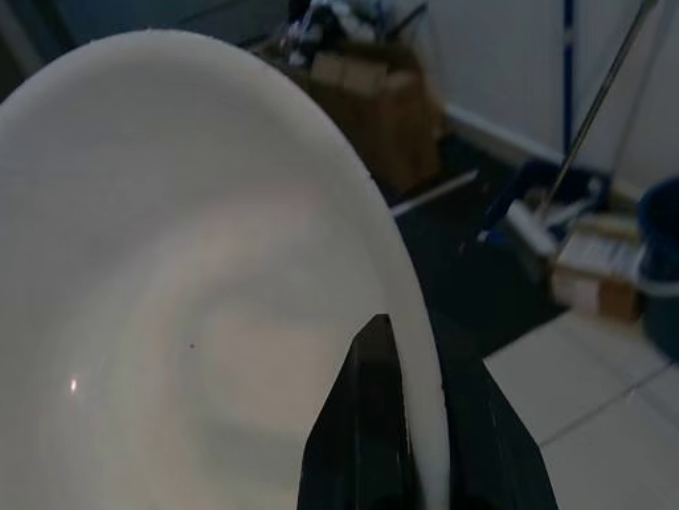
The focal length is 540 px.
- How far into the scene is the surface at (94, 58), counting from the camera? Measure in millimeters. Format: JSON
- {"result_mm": 97}
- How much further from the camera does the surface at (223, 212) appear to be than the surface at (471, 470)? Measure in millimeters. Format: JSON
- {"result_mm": 59}
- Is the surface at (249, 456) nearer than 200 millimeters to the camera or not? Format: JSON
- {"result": true}
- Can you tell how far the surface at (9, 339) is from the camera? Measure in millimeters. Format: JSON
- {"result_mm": 135}
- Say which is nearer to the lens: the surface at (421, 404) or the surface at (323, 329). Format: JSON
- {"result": "surface at (421, 404)"}
